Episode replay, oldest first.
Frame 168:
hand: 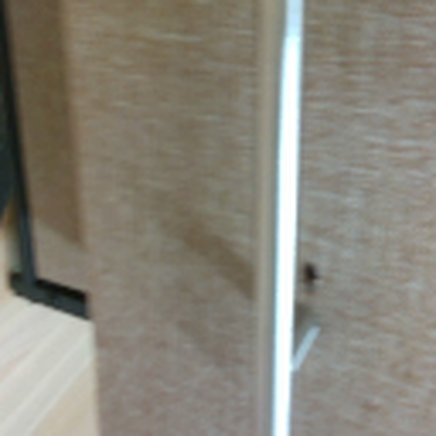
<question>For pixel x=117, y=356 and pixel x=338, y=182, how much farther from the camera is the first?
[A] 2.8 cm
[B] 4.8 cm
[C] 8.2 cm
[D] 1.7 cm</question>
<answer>[B]</answer>
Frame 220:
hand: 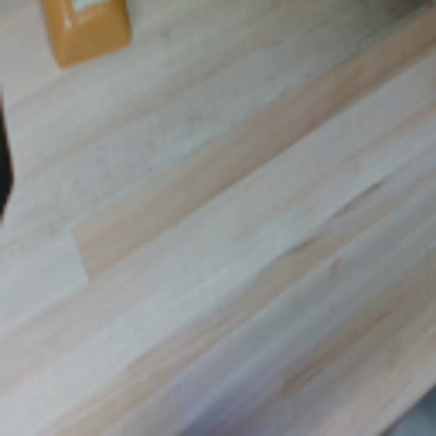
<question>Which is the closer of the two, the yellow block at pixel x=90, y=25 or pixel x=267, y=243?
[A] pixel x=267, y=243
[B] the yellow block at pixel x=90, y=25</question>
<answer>[B]</answer>
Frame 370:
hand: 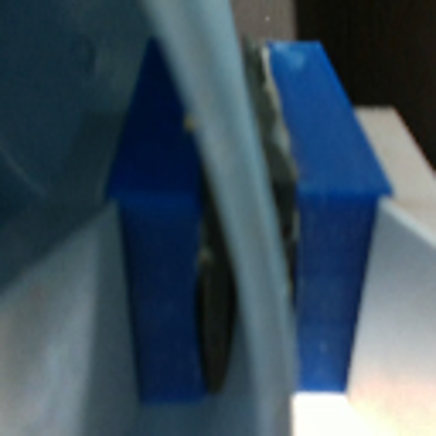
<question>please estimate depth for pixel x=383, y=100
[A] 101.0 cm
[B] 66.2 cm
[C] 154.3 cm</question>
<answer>[B]</answer>
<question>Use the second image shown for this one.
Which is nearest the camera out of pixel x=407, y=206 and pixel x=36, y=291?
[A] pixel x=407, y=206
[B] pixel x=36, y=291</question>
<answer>[B]</answer>
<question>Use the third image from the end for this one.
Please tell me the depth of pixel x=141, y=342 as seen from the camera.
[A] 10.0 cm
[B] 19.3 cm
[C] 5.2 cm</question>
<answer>[B]</answer>
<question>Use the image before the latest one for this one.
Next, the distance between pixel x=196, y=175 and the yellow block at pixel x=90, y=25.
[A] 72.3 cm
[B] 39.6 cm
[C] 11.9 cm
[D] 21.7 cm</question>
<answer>[C]</answer>
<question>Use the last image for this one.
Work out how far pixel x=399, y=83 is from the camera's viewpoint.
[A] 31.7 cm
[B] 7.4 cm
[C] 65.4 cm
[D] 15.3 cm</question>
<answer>[C]</answer>
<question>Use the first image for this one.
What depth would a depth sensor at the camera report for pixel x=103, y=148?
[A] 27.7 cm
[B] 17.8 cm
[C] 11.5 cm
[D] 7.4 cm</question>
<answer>[B]</answer>
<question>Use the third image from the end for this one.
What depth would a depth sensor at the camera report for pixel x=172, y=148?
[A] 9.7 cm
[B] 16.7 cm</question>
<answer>[B]</answer>
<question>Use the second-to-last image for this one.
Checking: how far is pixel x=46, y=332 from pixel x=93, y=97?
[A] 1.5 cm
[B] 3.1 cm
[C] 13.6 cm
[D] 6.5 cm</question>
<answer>[C]</answer>
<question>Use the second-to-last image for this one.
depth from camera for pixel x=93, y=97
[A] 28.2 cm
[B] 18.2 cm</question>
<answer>[A]</answer>
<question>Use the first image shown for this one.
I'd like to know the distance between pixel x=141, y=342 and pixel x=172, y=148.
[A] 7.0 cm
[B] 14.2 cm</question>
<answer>[A]</answer>
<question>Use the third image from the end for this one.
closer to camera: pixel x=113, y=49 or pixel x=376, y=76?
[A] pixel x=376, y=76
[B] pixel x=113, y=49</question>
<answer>[A]</answer>
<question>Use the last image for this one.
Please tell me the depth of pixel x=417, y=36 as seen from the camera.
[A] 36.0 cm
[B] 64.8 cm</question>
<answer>[B]</answer>
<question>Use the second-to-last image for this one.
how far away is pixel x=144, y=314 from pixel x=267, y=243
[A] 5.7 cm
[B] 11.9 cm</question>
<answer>[B]</answer>
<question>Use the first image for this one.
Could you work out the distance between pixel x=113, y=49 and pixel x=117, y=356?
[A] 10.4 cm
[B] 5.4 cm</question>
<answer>[A]</answer>
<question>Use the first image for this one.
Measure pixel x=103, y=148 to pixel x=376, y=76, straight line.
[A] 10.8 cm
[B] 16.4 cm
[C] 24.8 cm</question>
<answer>[A]</answer>
